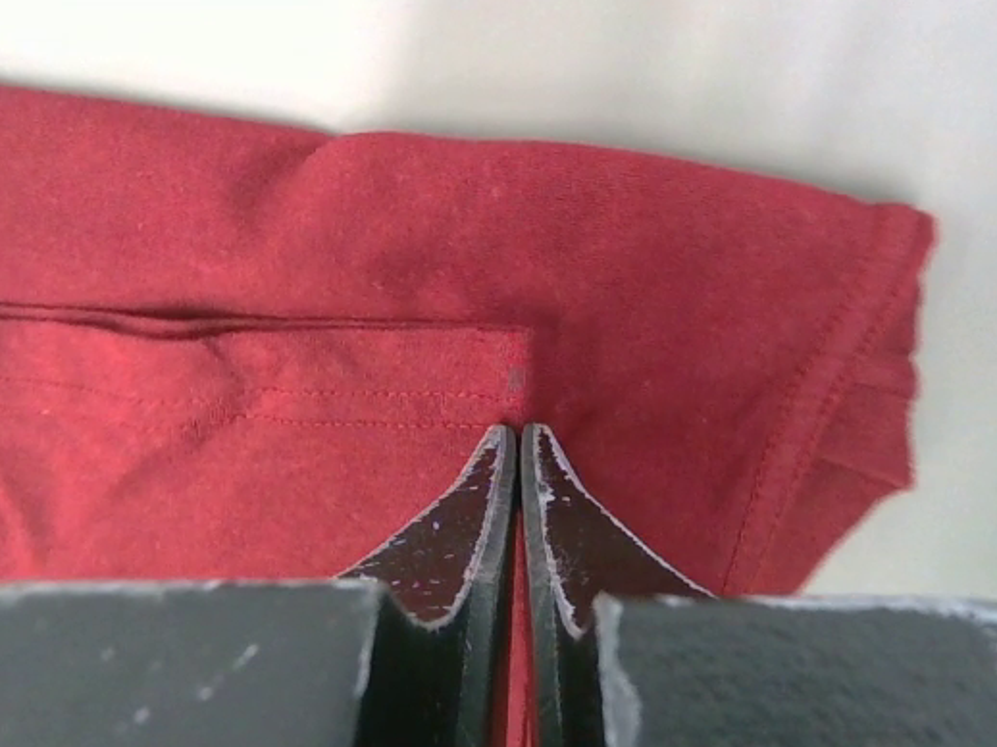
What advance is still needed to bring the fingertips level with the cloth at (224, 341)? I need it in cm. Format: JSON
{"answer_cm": 2.1}

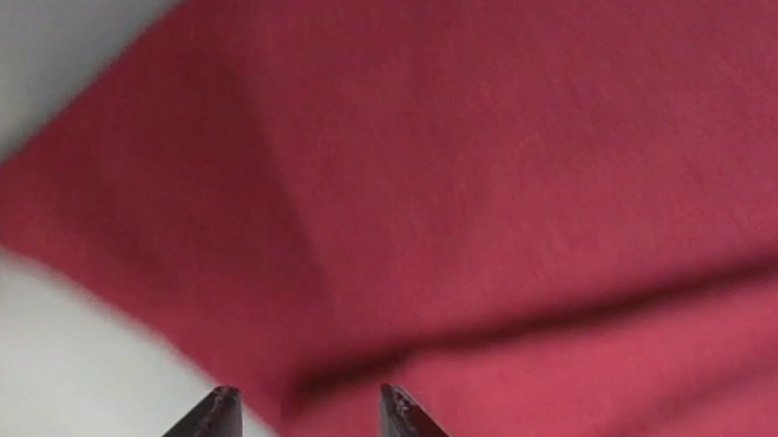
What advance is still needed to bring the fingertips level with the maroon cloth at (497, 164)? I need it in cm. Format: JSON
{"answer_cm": 3.3}

